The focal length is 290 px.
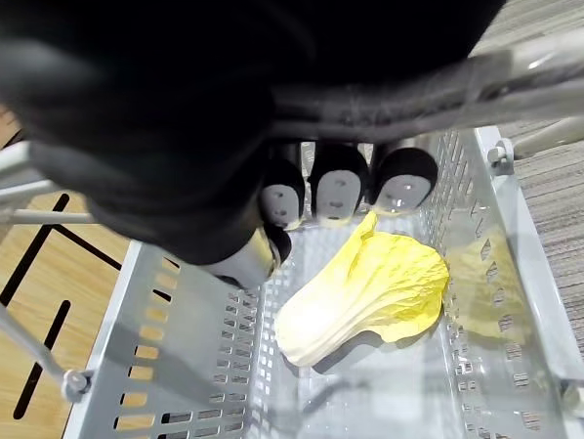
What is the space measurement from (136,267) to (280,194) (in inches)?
6.55

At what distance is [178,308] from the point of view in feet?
0.791

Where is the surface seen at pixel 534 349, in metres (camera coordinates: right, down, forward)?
(0.092, 0.050, 0.113)

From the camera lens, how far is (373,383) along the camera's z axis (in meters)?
0.285

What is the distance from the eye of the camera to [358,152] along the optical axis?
0.272 feet

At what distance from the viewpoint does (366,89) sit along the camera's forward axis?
63mm

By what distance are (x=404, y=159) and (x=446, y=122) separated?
19 mm

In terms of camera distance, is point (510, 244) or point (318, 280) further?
point (318, 280)

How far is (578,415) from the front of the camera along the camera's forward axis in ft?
0.305

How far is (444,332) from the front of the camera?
11.09 inches

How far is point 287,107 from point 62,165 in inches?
1.75

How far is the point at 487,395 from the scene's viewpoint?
17.5cm

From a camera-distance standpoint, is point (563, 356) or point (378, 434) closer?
point (563, 356)

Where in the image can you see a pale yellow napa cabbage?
(365, 300)

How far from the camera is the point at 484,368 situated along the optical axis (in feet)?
0.587

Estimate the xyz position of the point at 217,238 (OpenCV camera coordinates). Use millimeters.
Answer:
(-19, 5, 72)

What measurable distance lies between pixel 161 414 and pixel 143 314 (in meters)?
0.076

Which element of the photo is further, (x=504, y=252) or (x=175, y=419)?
(x=175, y=419)
